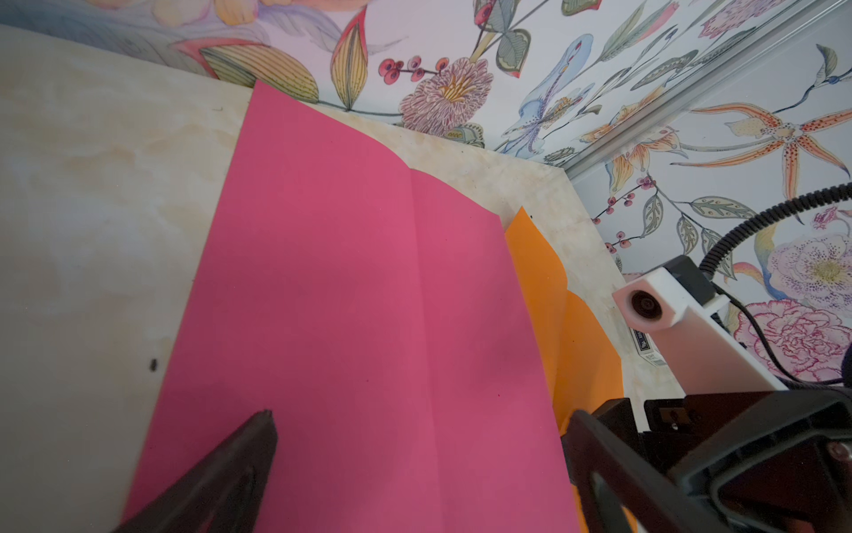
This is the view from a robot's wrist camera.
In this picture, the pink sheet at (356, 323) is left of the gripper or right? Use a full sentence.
Relative to my fingers, the pink sheet at (356, 323) is on my left.
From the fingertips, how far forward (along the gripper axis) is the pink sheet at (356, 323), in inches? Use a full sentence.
The pink sheet at (356, 323) lies ahead of the gripper tips, along the gripper axis, by 1.8 in.
